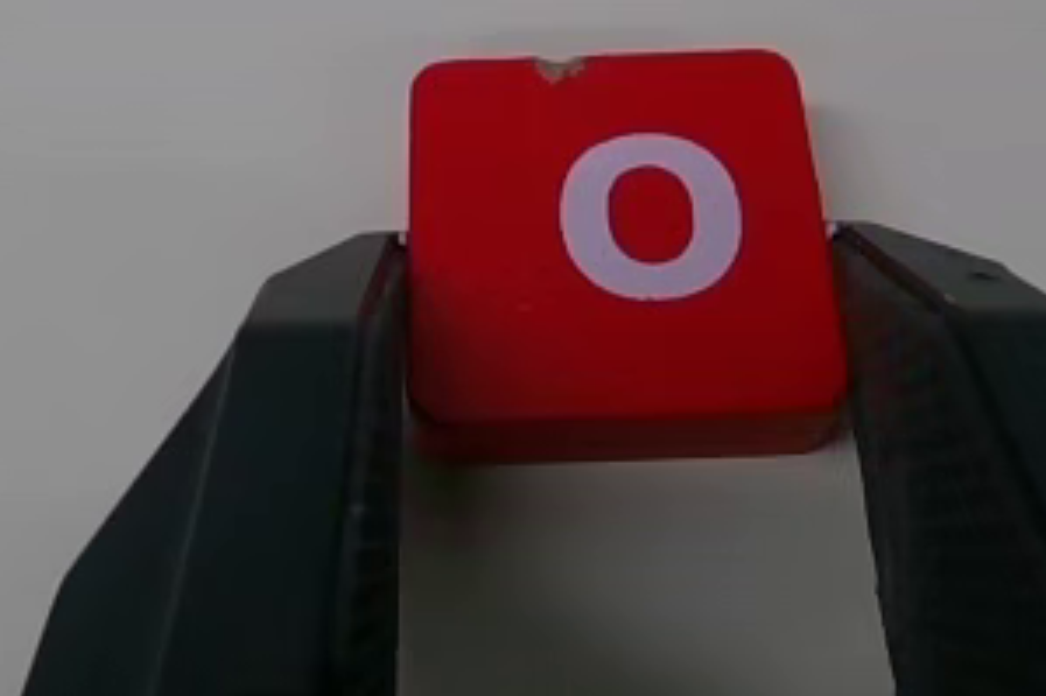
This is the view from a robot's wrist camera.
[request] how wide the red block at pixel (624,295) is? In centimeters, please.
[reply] 3.0 centimeters
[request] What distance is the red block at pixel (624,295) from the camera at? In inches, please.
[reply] 3.8 inches
